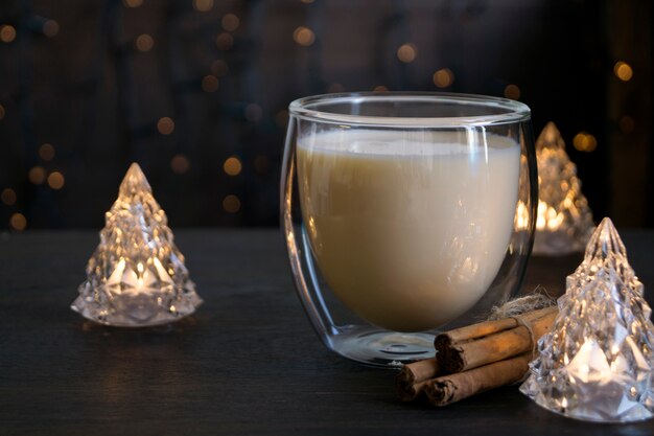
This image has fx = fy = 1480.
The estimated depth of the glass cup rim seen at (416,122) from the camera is 47 cm.
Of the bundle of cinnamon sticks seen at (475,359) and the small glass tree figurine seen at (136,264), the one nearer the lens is the bundle of cinnamon sticks.
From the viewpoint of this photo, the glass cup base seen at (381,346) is 51 cm away.
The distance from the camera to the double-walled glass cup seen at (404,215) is 48 cm.
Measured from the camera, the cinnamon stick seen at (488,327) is 47 cm away.
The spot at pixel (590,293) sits 45 cm from the camera.
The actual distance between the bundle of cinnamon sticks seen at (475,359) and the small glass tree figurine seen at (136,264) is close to 15 cm.
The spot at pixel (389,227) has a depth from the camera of 48 cm.
